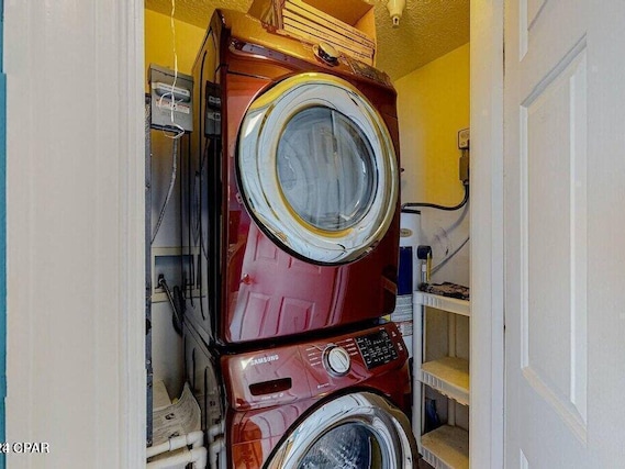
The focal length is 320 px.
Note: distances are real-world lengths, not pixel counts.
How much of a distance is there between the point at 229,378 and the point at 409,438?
664 mm

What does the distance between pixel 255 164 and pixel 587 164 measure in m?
0.70

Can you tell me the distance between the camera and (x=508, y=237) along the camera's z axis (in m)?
0.89

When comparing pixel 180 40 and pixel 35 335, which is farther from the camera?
pixel 180 40

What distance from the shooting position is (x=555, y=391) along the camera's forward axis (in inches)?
23.5

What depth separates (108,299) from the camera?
0.40 m

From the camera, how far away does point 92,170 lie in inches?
15.2

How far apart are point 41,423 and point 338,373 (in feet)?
2.36

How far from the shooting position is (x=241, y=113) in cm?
86

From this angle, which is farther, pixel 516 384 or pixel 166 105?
pixel 166 105

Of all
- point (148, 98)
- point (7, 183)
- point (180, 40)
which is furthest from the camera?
point (180, 40)

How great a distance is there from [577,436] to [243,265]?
0.75 metres

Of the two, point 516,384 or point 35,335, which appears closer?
point 35,335

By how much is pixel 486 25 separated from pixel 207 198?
3.39ft

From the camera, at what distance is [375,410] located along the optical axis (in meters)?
0.99

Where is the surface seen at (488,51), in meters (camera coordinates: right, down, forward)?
(0.56, -0.58, 1.00)

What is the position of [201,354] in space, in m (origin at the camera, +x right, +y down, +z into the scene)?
(-0.37, 0.40, 1.08)

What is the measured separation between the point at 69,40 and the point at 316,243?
691mm

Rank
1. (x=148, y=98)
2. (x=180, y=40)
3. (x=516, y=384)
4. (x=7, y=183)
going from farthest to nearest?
(x=180, y=40) > (x=148, y=98) > (x=516, y=384) > (x=7, y=183)

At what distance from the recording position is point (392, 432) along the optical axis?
40.7 inches

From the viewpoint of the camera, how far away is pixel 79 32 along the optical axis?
376 mm

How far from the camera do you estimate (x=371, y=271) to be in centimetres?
108

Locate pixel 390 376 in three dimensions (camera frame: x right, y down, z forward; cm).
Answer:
(26, 46, 104)
